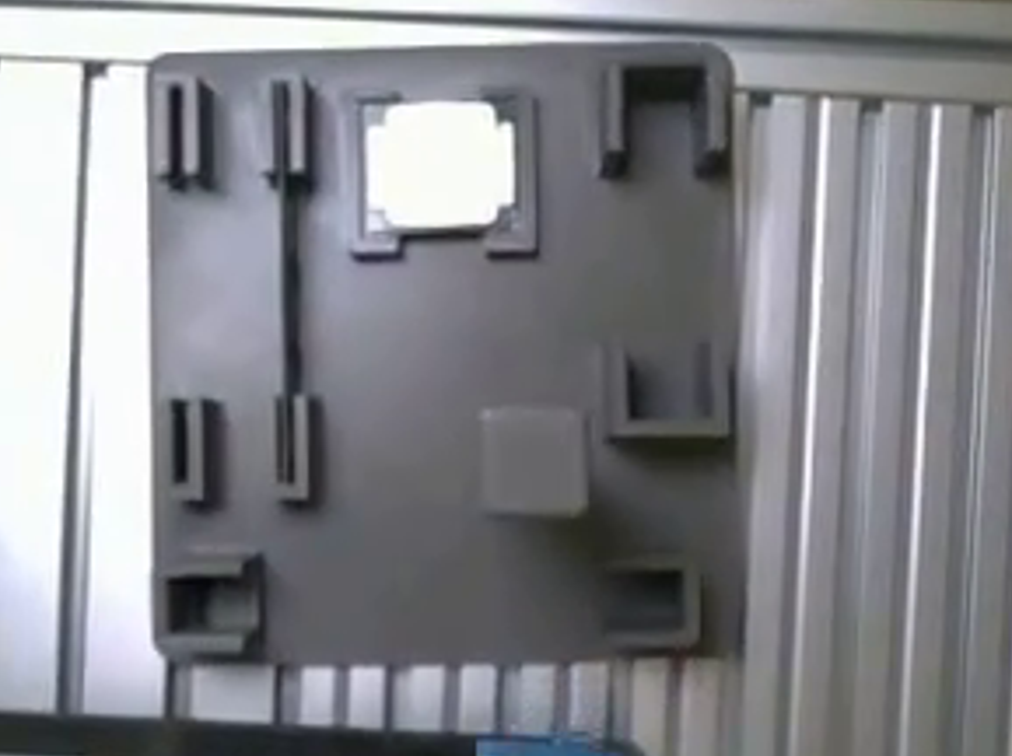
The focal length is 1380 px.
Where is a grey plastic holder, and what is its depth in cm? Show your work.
Pixel: (449, 271)
Edges: (443, 51), (450, 663)
Span in the image = √((450 − 443)² + (663 − 51)²) = 612 px
Physical span ≈ 21.6 cm
Distance from the camera = focal length × physical span / span in the image = 1380 × 21.6 / 612 = 48.7 cm
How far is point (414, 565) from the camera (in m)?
0.49
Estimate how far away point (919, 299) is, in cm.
49.5
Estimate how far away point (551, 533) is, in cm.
48.8
